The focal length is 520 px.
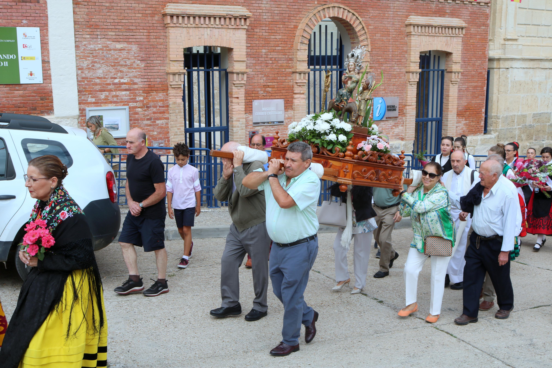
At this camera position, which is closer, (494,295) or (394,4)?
(494,295)

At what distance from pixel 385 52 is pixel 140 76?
7459 mm

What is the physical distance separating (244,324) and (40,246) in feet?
8.06

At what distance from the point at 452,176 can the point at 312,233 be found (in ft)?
9.15

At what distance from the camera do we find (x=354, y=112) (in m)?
5.91

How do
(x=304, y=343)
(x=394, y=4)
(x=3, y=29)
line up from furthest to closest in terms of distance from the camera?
(x=394, y=4) → (x=3, y=29) → (x=304, y=343)

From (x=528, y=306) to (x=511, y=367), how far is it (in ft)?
5.69

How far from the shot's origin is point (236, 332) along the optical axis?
200 inches

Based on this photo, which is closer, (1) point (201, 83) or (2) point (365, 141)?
(2) point (365, 141)

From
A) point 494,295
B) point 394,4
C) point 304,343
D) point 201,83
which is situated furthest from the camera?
point 201,83

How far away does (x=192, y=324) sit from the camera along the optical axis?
17.2 feet

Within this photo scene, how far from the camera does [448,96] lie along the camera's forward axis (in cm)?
1739

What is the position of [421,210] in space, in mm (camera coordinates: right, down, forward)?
(1491, 267, 5363)

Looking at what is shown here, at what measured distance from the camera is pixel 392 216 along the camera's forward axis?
7.17m

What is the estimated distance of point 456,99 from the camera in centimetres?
1747

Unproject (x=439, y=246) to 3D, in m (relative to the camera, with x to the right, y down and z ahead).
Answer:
(1.67, 0.64, 5.34)

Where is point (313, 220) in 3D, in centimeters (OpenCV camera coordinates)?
(32, 31, 454)

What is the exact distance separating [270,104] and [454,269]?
28.7 ft

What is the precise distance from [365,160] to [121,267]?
3.66 metres

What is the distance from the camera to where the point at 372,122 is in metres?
6.14

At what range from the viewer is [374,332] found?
519cm

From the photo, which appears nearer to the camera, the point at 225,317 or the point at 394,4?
the point at 225,317

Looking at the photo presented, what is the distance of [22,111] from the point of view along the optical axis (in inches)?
444
